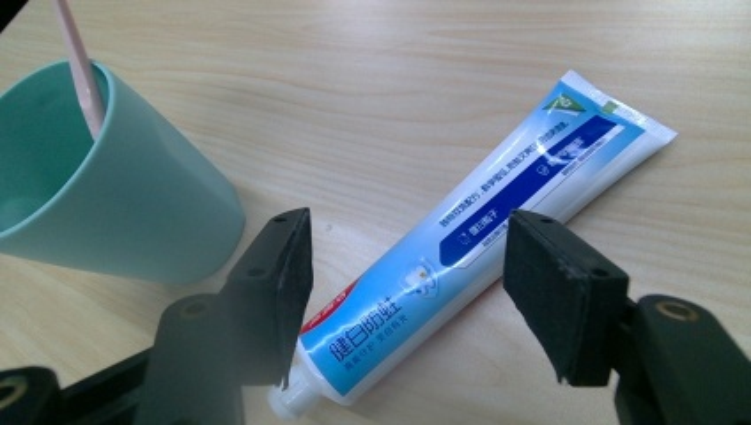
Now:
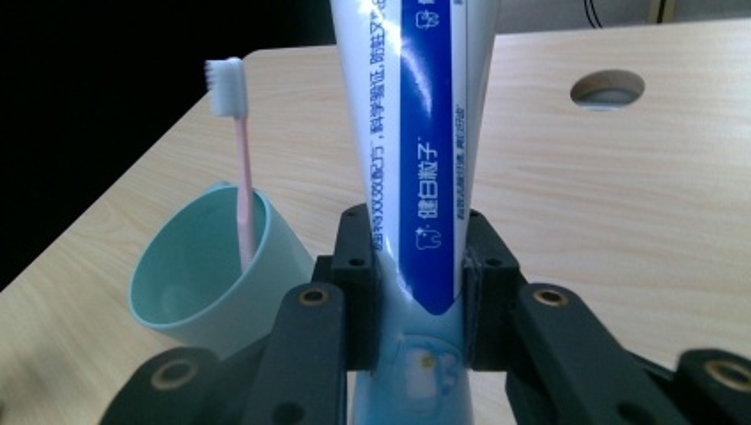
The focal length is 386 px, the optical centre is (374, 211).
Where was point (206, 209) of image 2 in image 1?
[39, 97]
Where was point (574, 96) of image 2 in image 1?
out of view
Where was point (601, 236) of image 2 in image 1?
[514, 98]
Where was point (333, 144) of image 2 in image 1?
[222, 23]
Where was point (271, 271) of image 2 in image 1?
[129, 160]
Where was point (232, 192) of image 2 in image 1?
[66, 68]
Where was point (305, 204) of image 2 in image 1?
[194, 97]
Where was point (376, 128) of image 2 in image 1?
moved
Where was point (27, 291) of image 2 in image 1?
out of view
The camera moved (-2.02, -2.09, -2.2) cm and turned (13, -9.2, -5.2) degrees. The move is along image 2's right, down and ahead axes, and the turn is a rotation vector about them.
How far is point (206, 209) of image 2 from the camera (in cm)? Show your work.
Same point in image 1: (39, 97)
Lens distortion: small
With the camera's turn undone = (39, 97) rotated by (-13, 9.2, 5.2) degrees = (152, 172)
Disparity in x = 152 − 206 = -54 px
Pixels from centre = 152 − 374 = -222 px
Depth = (focal length × move right − pixels from centre × move ahead) / disparity = (386 × (-2.02) − (-222) × (-2.2)) / (-54) = (-779.72 − 488.4) / (-54) = -1268.12 / (-54) = 23.5 cm
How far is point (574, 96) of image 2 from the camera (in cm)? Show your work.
Same point in image 1: out of view, so can't triangulate
Depth by eye ≈ 30.3 cm
